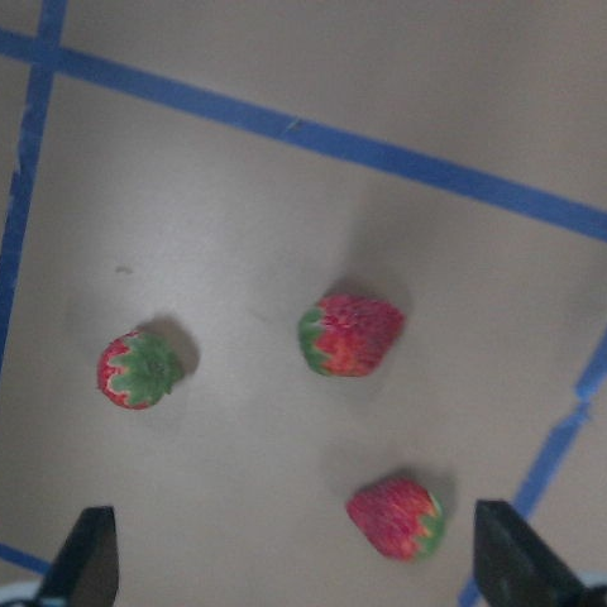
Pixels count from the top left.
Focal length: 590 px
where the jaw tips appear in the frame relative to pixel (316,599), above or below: Above
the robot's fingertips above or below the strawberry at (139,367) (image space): Below
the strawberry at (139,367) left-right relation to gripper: Left
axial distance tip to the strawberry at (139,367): 68 millimetres
